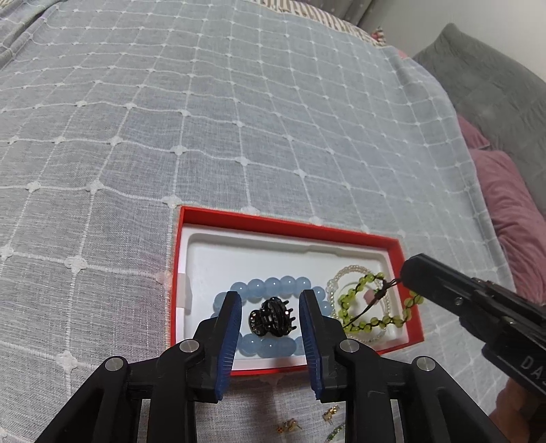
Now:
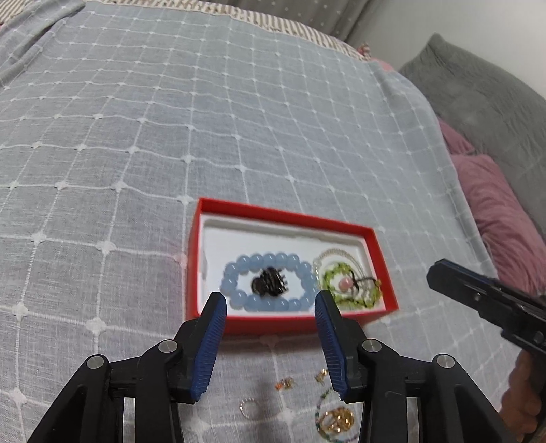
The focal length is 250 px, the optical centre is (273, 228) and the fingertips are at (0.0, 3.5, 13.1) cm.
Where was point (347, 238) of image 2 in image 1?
[368, 251]
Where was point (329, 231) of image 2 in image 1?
[347, 244]
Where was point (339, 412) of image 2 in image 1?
out of view
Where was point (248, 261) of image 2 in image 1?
[245, 289]
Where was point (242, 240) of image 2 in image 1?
[239, 259]
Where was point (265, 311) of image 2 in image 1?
[266, 355]
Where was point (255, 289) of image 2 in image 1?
[254, 326]
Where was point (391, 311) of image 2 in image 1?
[415, 343]
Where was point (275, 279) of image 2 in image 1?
[279, 316]
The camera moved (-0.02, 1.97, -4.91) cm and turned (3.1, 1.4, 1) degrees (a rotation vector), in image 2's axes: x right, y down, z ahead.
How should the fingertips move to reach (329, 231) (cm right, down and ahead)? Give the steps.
In image 1: (347, 244)
Lens distortion: small
With the camera's turn undone = (347, 244) rotated by (-3.1, -1.4, -1) degrees = (341, 256)
Shift in y = 256 - 231 = 25 px
Pixels from centre = 256 - 228 = 28 px
Depth = (focal length · move down - pixels from centre · move ahead) / shift = (250 · 1.97 - 28 · (-4.91)) / 25 = (492.5 - (-137.48)) / 25 = 629.98 / 25 = 25.2 cm
Right of the camera ≈ 5.8 cm
Down from the camera ≈ 0.3 cm
Offset = (right, down, depth) - fingertips = (5.8, 0.3, 25.2) - (0.0, 3.5, 13.1) = (5.8, -3.2, 12.1) cm
Between the fingers? no
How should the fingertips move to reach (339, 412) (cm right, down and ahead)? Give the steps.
In image 1: out of view, so can't triangulate
Depth ≈ 17.5 cm
Right of the camera ≈ 6.0 cm
Down from the camera ≈ 16.7 cm
Offset = (right, down, depth) - fingertips = (6.0, 16.7, 17.5) - (0.0, 3.5, 13.1) = (6.0, 13.2, 4.4) cm
Between the fingers? no
